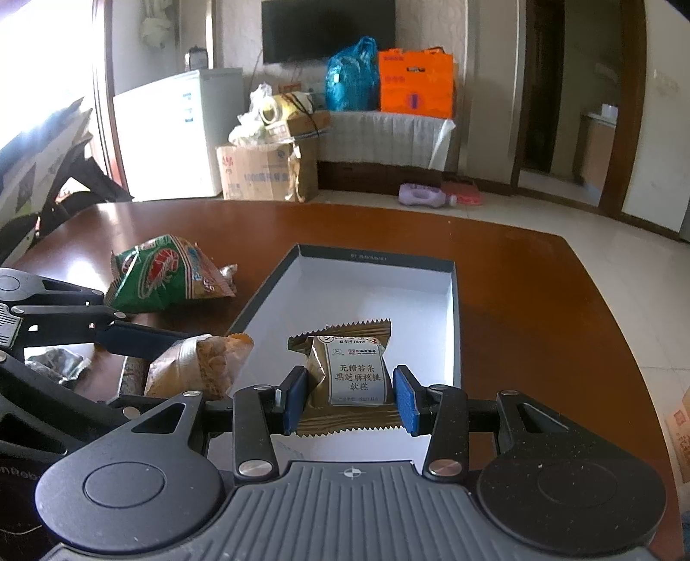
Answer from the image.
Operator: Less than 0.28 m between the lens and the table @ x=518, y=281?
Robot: No.
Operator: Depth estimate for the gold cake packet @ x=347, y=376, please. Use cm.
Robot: Looks like 13.5 cm.
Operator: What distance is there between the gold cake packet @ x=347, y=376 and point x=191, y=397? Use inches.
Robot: About 2.7 in, straight-line.
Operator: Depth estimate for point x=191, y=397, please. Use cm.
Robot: 8.7 cm, roughly.
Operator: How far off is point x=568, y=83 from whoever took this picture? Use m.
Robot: Estimated at 2.296 m.
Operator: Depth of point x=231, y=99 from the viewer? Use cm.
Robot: Maybe 181.8 cm.
